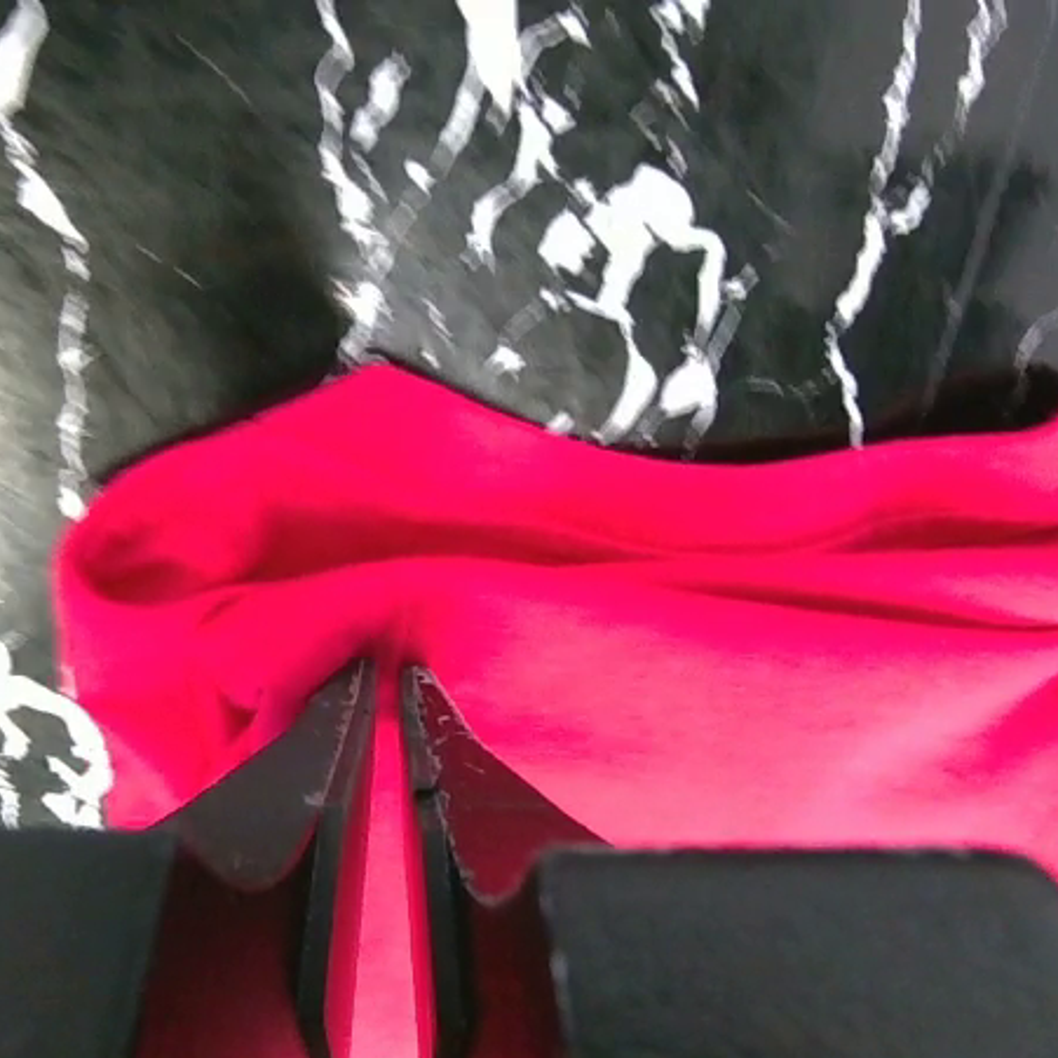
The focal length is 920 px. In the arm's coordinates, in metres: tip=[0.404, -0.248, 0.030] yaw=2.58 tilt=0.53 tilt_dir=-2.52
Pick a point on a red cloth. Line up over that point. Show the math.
Red cloth: pixel (850, 646)
Going straight down, the gripper lands at: (376, 678)
Offset right in the image ≈ 0.088 m
Offset up in the image ≈ -0.001 m
Image right, in the arm's axes = (cos(yaw), sin(yaw)) = (cos(2.58), sin(2.58)) = (-0.846, 0.533)
Image up, in the arm's axes = (-sin(yaw), cos(yaw)) = (-0.533, -0.846)
Move = offset right * image right + offset up * image up = 0.088 * (-0.846, 0.533) + (-0.001) * (-0.533, -0.846) = (-0.074, 0.048) m
Target = tip + move = (0.404, -0.248) + (-0.074, 0.048) = (0.330, -0.200) m
Distance to move = sqrt((-0.074)^2 + 0.048^2) = 0.088 m
Lined up before the move (within 0.02 m)? 0.088 >= 0.02, so no
